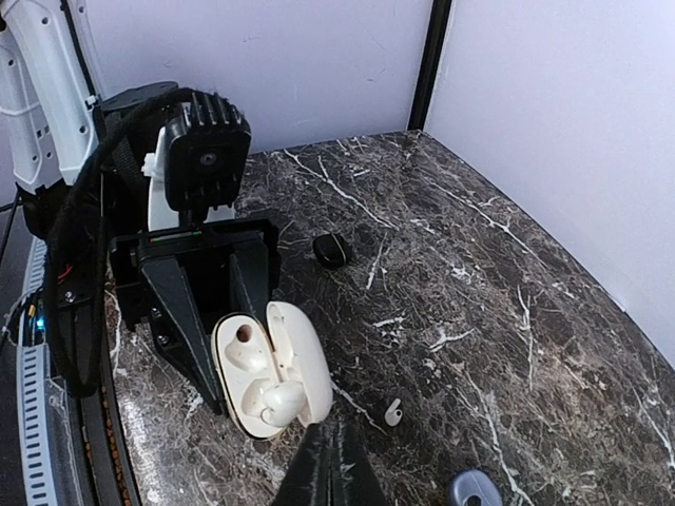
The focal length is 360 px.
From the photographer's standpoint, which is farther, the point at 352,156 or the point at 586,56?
the point at 352,156

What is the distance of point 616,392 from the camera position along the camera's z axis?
35.3cm

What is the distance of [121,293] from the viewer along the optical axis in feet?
0.58

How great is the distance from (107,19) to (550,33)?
0.74m

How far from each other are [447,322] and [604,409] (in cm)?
25.1

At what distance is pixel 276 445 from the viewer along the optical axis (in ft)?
1.00

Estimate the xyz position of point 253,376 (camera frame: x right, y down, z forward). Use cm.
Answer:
(-2.9, 4.9, 13.6)

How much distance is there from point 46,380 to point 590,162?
83.4cm

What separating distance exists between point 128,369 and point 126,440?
8.0cm

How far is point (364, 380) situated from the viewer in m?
0.36

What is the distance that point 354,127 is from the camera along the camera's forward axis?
79.6 cm

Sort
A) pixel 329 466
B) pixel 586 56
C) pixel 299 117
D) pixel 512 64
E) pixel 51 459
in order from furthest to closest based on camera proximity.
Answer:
1. pixel 299 117
2. pixel 512 64
3. pixel 586 56
4. pixel 51 459
5. pixel 329 466

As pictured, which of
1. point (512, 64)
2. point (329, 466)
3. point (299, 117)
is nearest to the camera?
point (329, 466)

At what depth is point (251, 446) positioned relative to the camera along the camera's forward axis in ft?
0.98

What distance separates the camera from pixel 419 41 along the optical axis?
0.71m

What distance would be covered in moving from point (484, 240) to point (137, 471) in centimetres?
55.9

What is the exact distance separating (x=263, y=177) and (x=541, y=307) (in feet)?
1.61

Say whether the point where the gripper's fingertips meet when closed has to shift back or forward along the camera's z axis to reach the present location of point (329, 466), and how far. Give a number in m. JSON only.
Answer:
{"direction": "back", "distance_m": 0.024}

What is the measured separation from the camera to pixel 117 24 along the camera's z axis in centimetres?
42.5

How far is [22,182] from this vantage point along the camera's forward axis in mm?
296

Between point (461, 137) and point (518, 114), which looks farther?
point (461, 137)

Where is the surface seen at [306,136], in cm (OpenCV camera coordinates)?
(-4.5, -25.3, 75.2)

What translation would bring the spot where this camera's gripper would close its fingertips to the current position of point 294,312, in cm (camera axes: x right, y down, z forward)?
(-1.3, -2.9, 4.5)

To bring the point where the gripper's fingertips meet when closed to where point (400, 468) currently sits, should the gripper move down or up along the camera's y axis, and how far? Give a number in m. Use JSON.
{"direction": "down", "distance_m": 0.151}

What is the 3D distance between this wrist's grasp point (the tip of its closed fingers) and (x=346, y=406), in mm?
266

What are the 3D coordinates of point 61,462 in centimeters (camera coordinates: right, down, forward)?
(-26.0, 20.4, 24.7)

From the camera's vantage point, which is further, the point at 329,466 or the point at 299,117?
the point at 299,117
